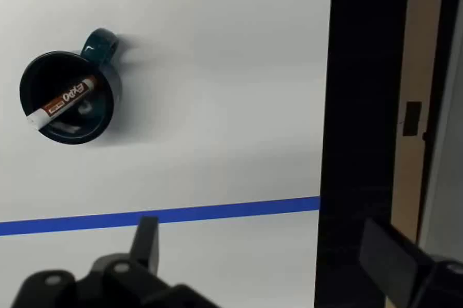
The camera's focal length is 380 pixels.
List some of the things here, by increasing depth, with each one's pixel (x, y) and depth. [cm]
1. brown expo marker: [42, 116], 41.9 cm
2. dark teal mug: [50, 74], 45.8 cm

